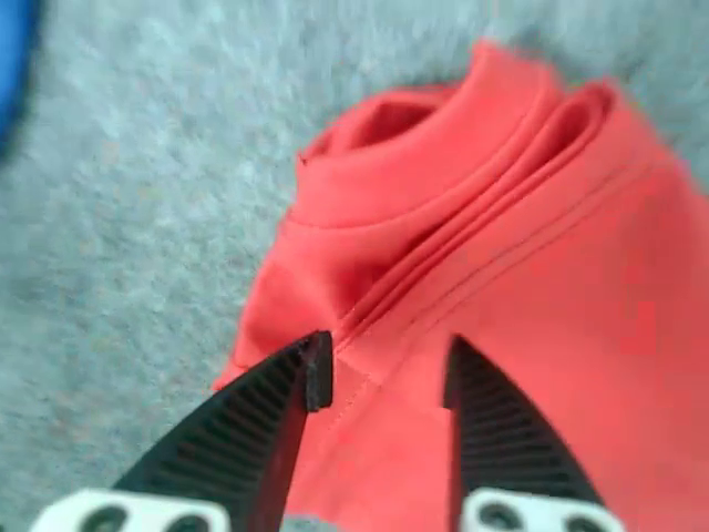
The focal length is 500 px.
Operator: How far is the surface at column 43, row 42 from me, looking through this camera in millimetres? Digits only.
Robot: 125
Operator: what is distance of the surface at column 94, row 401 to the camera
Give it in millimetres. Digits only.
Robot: 174
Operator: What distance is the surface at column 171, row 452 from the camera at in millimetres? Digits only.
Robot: 86
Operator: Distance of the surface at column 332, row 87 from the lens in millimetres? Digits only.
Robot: 129
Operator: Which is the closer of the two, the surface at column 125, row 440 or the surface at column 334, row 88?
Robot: surface at column 334, row 88
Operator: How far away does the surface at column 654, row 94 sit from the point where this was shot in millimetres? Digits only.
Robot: 129
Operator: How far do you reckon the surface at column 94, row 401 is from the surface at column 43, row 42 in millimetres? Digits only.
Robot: 115
